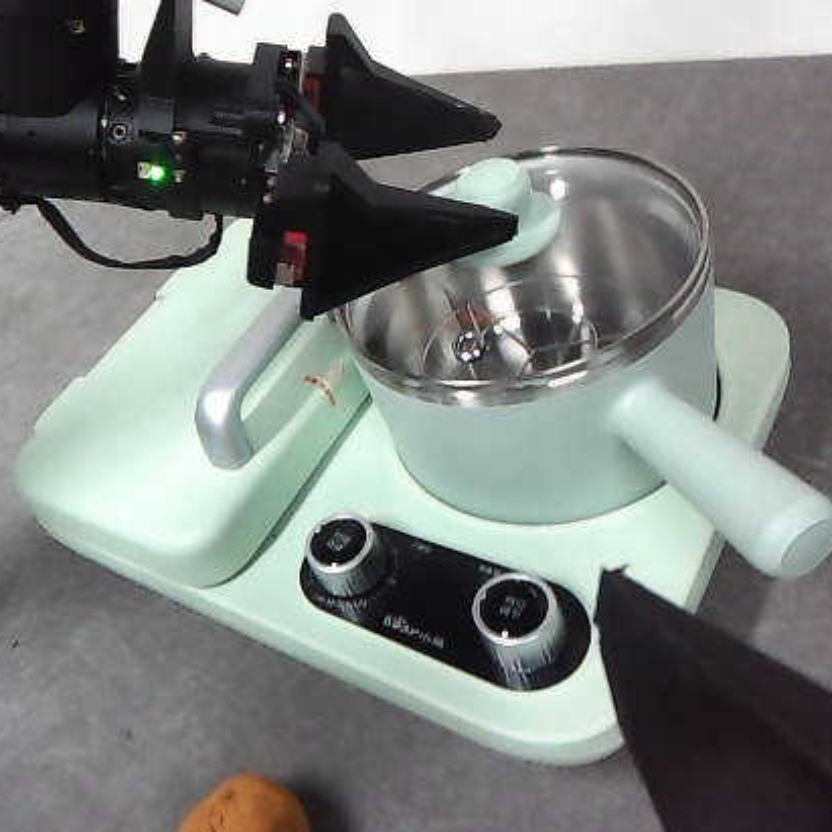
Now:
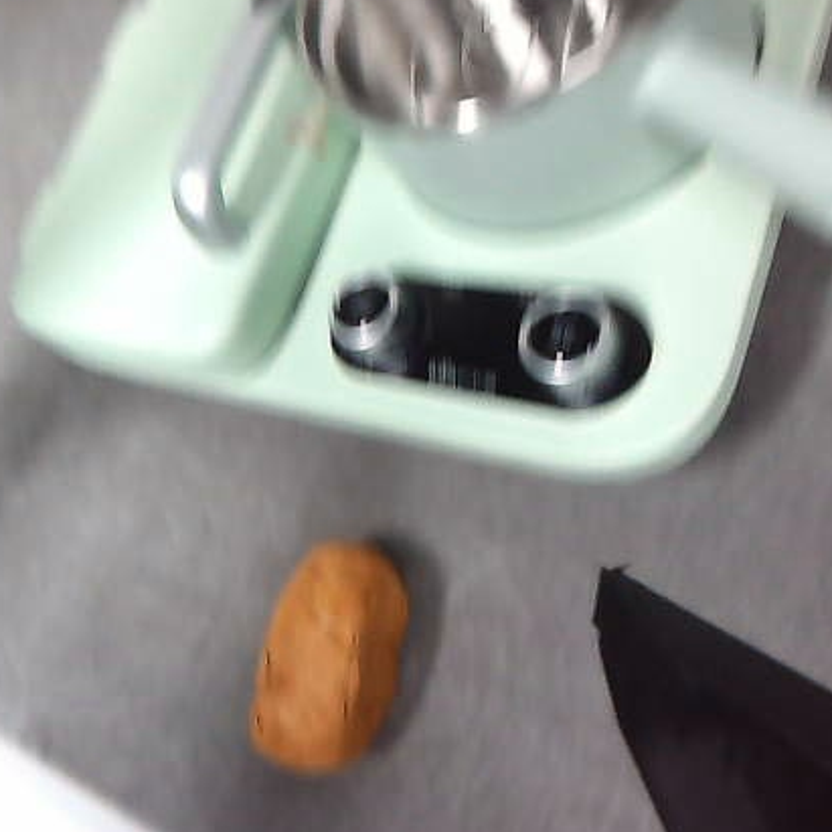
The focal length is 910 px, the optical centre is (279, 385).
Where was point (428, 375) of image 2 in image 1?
[383, 622]
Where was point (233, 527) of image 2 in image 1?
[155, 740]
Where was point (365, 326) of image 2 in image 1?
[336, 564]
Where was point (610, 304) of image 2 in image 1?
[558, 594]
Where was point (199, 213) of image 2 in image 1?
[217, 423]
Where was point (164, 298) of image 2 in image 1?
[157, 494]
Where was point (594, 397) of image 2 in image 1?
[529, 681]
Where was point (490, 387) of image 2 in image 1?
[439, 646]
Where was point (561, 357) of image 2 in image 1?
[506, 635]
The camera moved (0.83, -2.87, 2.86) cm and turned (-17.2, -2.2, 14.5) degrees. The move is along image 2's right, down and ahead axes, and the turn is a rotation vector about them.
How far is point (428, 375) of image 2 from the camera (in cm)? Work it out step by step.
Same point in image 1: (383, 622)
Lens distortion: small
With the camera's turn undone = (383, 622) rotated by (17.2, 2.2, -14.5) degrees = (436, 310)
Disparity in y = 310 − 375 = -65 px
Pixels from centre = 310 − 385 = -75 px
Depth = (focal length × move down − pixels from centre × move ahead) ÷ disparity = (910 × (-2.87) − (-75) × 2.86) ÷ (-65) = (-2611.7 − (-214.5)) ÷ (-65) = -2397.2 ÷ (-65) = 36.9 cm
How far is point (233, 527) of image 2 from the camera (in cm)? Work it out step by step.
Same point in image 1: (155, 740)
Lens distortion: small
With the camera's turn undone = (155, 740) rotated by (17.2, 2.2, -14.5) degrees = (251, 466)
Disparity in y = 466 − 527 = -61 px
Pixels from centre = 466 − 385 = 81 px
Depth = (focal length × move down − pixels from centre × move ahead) ÷ disparity = (910 × (-2.87) − 81 × 2.86) ÷ (-61) = (-2611.7 − 231.66) ÷ (-61) = -2843.36 ÷ (-61) = 46.6 cm
